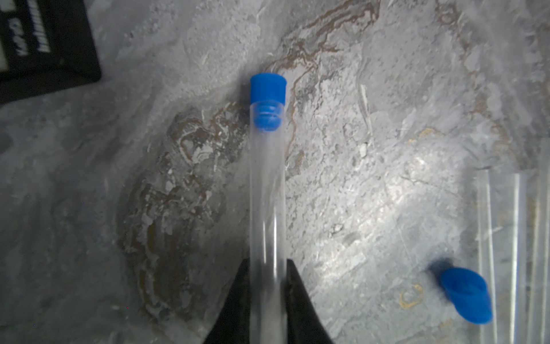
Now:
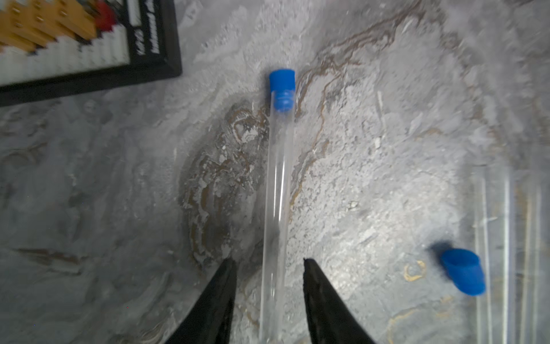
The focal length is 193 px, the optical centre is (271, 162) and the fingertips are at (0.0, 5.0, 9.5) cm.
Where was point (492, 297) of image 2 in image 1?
[498, 316]
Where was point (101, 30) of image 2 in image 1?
out of view
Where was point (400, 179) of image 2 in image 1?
[392, 192]
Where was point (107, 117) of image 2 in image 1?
[6, 144]
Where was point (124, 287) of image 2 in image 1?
out of view
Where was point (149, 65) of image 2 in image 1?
[39, 70]
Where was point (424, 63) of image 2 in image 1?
[416, 45]
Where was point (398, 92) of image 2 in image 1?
[386, 84]
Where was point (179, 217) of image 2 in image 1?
[122, 264]
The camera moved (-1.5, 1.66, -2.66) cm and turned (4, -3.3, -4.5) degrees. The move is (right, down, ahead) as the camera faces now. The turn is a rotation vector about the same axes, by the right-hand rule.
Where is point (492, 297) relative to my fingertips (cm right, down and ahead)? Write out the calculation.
Same point in image 1: (498, 316)
Lens distortion: small
With the camera's turn undone = (498, 316) rotated by (-4, 3.3, 4.5) degrees = (528, 374)
Parallax in y = 374 - 297 = 77 px
Pixels from centre = 374 - 162 = 212 px
Depth = (focal length · move down - pixels from centre · move ahead) / parallax = (193 · 1.66 - 212 · (-2.66)) / 77 = (320.38 - (-563.92)) / 77 = 884.3 / 77 = 11.5 cm
Right of the camera ≈ 13.2 cm
Down from the camera ≈ 7.6 cm
Offset = (right, down, depth) - fingertips = (13.2, 7.6, 11.5) - (0.0, 5.0, 9.5) = (13.2, 2.6, 2.0) cm
Is that point where the fingertips would close? no
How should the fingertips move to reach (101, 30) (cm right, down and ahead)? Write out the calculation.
Same point in image 1: out of view, so can't triangulate
Depth ≈ 11.2 cm
Right of the camera ≈ -9.9 cm
Down from the camera ≈ -7.2 cm
Offset = (right, down, depth) - fingertips = (-9.9, -7.2, 11.2) - (0.0, 5.0, 9.5) = (-9.9, -12.2, 1.7) cm
Is that point where the fingertips would close? no
